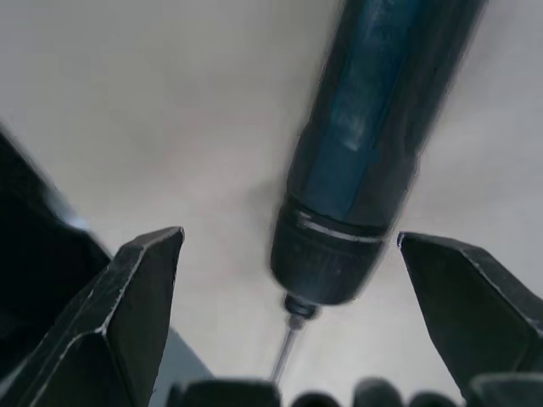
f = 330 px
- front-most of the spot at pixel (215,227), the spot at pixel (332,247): the spot at pixel (332,247)
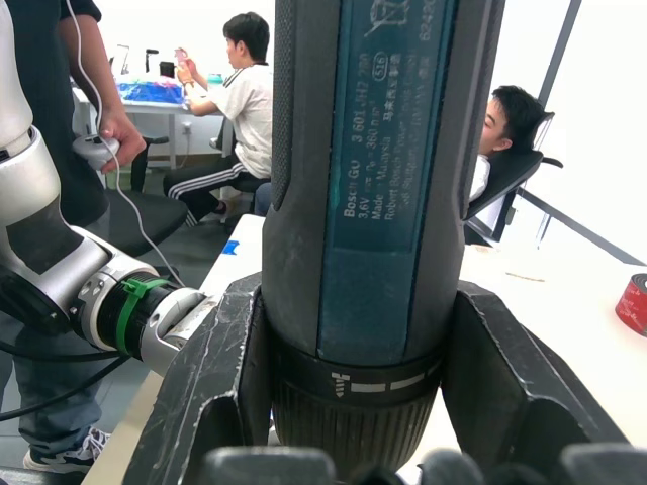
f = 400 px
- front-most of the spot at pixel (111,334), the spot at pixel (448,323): the spot at pixel (448,323)
